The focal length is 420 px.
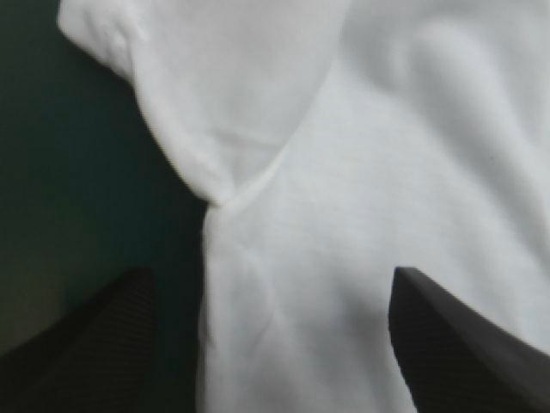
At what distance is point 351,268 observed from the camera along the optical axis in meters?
0.136

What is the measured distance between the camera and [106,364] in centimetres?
9.0

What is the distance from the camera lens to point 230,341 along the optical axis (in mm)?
129

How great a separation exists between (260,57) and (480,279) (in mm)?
102

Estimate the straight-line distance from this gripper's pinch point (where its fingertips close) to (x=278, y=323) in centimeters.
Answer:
1.7

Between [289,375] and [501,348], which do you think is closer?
[501,348]

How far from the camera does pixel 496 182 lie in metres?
0.143

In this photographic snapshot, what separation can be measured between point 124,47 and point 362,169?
0.081 m

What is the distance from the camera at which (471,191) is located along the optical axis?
0.466ft

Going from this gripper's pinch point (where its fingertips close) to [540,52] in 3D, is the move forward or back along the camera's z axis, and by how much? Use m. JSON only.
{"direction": "forward", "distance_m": 0.027}

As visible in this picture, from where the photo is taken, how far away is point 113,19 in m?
0.124

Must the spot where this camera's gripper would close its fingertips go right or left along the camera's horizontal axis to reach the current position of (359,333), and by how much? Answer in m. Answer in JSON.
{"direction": "right", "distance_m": 0.026}

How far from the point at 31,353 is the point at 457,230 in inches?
4.86

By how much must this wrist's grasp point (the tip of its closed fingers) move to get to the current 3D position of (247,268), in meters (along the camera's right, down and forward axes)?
(-0.009, -0.006, 0.011)

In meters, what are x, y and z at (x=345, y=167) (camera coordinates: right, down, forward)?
(0.024, -0.006, 0.137)

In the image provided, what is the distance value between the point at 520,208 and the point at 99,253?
13.6cm

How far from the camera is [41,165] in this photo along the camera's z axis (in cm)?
12.5

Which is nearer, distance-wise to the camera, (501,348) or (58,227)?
(501,348)

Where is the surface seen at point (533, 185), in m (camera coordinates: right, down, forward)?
(0.088, 0.000, 0.145)

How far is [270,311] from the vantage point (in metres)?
0.132

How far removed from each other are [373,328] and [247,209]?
5.5 centimetres

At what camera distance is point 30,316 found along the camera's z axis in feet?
0.404

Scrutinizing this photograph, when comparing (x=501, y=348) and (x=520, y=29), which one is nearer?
(x=501, y=348)

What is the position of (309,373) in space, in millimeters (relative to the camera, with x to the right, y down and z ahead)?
(12, 59, 133)

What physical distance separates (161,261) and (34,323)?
1.52 inches
